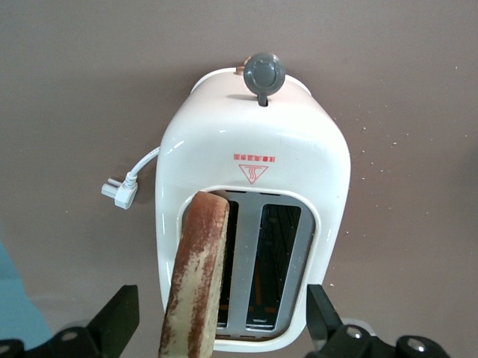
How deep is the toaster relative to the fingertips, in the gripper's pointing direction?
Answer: 6 mm.
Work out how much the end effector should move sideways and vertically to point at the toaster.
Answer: 15 mm to the right / 86 mm up.
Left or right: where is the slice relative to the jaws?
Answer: Left.
